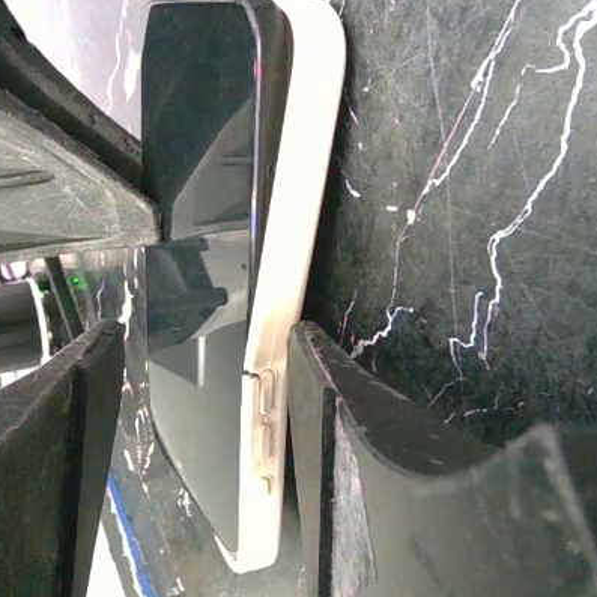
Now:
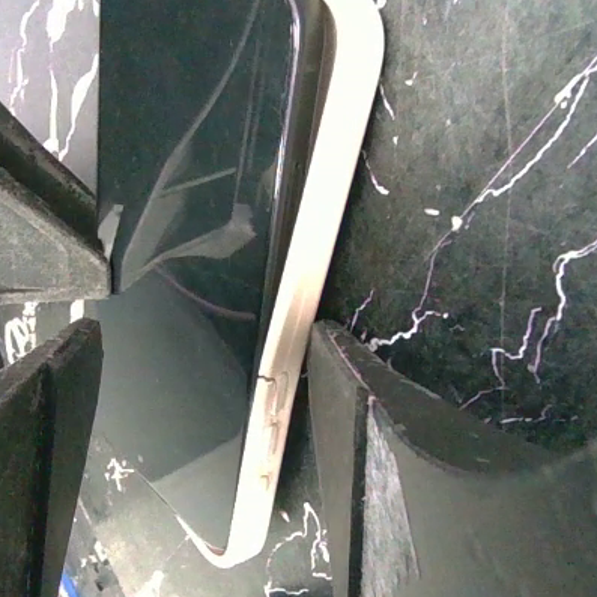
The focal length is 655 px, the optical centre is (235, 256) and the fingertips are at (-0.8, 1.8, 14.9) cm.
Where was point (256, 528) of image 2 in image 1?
[265, 535]
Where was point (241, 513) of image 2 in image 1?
[248, 517]
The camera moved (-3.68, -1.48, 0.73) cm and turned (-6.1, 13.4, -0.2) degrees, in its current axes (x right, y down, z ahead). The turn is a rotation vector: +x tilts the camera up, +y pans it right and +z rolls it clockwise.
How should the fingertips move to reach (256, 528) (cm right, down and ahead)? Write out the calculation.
In image 1: (265, 535)
Lens distortion: small
With the camera's turn undone = (265, 535) rotated by (6.1, -13.4, 0.2) degrees = (111, 459)
Disparity in x = 111 - 256 = -145 px
Pixels from centre = 111 - 235 = -124 px
Depth = (focal length × move right - pixels from centre × move ahead) / disparity = (655 × (-3.68) - (-124) × 0.73) / (-145) = (-2410.4 - (-90.52)) / (-145) = -2319.88 / (-145) = 16.0 cm
Right of the camera = (x - centre x) × depth / focal length = (256 - 235) × 16.0 / 655 = 0.5 cm
Down from the camera = (y - centre y) × depth / focal length = (528 - 256) × 16.0 / 655 = 6.6 cm
From the fingertips = (right, down, depth) - fingertips = (0.5, 6.6, 16.0) - (-0.8, 1.8, 14.9) = (1.3, 4.8, 1.1) cm
Is that point where the fingertips would close? no
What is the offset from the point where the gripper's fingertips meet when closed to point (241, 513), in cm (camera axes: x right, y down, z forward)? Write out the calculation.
In image 1: (248, 517)
Lens distortion: small
With the camera's turn undone = (248, 517) rotated by (6.1, -13.4, 0.2) degrees = (94, 444)
Disparity in x = 94 - 241 = -147 px
Pixels from centre = 94 - 235 = -141 px
Depth = (focal length × move right - pixels from centre × move ahead) / disparity = (655 × (-3.68) - (-141) × 0.73) / (-147) = (-2410.4 - (-102.93)) / (-147) = -2307.47 / (-147) = 15.7 cm
Right of the camera = (x - centre x) × depth / focal length = (241 - 235) × 15.7 / 655 = 0.1 cm
Down from the camera = (y - centre y) × depth / focal length = (513 - 256) × 15.7 / 655 = 6.2 cm
From the fingertips = (right, down, depth) - fingertips = (0.1, 6.2, 15.7) - (-0.8, 1.8, 14.9) = (0.9, 4.4, 0.8) cm
Is that point where the fingertips would close? no
